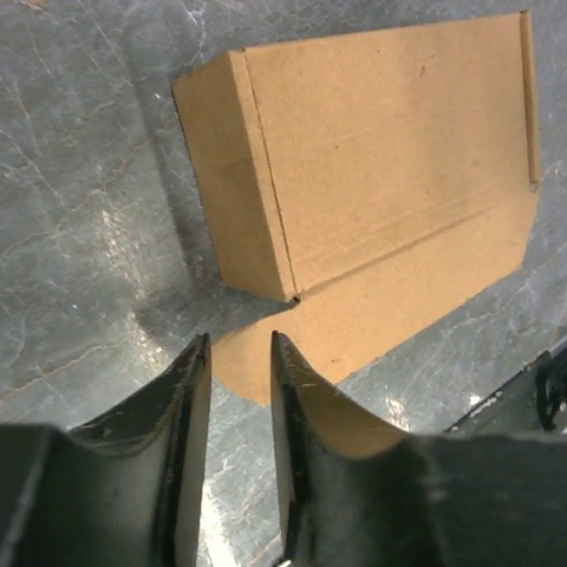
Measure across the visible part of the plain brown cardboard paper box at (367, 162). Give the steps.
Actual size ≈ 13.5 cm
Edges: (349, 34), (394, 346)
Apparent size = sqrt((394 - 349)^2 + (346 - 34)^2) = 315 px
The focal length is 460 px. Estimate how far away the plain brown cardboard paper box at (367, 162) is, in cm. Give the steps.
Distance = focal length * actual size / apparent size = 460 * 13.5 / 315 = 19.7 cm
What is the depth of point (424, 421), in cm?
31.9
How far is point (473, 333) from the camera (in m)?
0.338
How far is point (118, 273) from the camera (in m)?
0.191
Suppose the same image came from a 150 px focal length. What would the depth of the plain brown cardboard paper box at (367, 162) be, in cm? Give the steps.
Distance = focal length * actual size / apparent size = 150 * 13.5 / 315 = 6.4 cm
